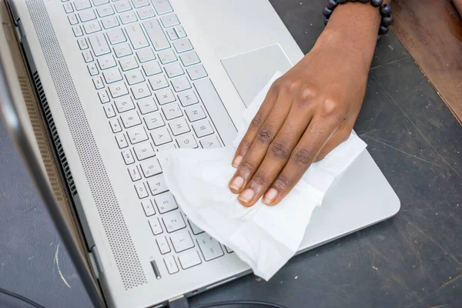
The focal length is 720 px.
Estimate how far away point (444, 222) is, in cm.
72.7
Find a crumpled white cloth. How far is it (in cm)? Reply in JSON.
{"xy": [258, 220], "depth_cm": 65.6}
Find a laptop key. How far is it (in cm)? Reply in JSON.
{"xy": [156, 35], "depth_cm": 78.9}
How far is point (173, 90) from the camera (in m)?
0.75
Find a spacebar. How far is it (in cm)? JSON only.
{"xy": [216, 110], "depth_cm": 74.2}
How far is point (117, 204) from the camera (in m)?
0.69
